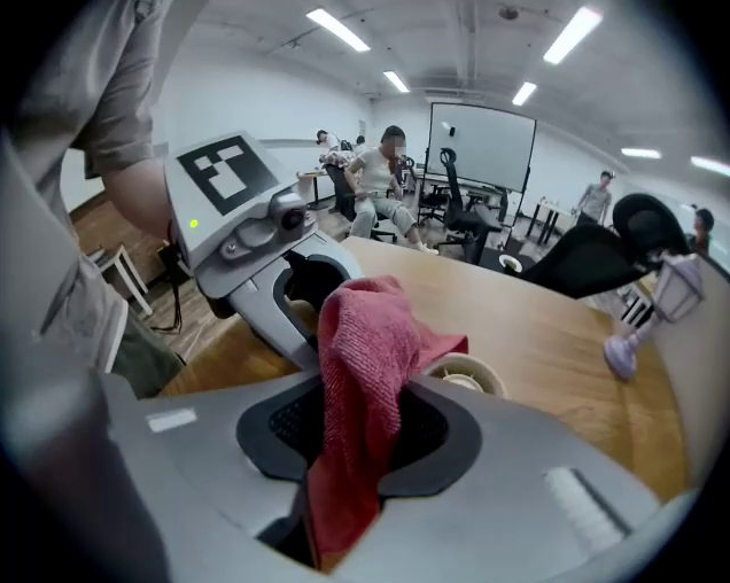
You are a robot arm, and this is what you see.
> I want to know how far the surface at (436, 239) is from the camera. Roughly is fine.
About 231 cm.
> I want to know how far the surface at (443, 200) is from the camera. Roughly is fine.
About 252 cm.
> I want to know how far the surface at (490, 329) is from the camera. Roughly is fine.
About 18 cm.
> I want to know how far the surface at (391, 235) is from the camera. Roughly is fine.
About 237 cm.
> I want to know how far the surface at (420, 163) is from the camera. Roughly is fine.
About 438 cm.
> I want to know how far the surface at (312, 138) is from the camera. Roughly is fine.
About 301 cm.
